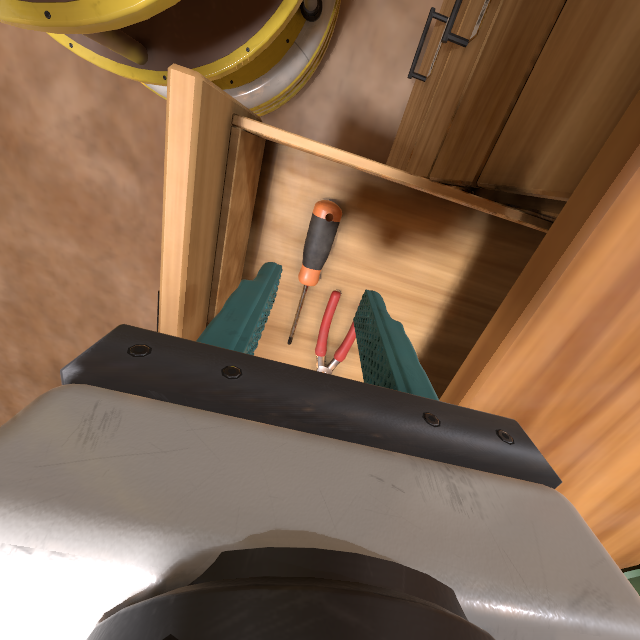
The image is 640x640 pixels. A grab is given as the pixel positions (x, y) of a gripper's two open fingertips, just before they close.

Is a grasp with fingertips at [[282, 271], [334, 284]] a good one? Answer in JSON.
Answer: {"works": true}

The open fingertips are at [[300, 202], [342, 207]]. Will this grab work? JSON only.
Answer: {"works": false, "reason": "off_balance"}

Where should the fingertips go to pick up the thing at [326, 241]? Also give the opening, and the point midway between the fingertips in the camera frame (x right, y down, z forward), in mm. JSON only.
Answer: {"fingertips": [[287, 256], [340, 265]], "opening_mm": 67, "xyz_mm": [-7, -74, 366]}

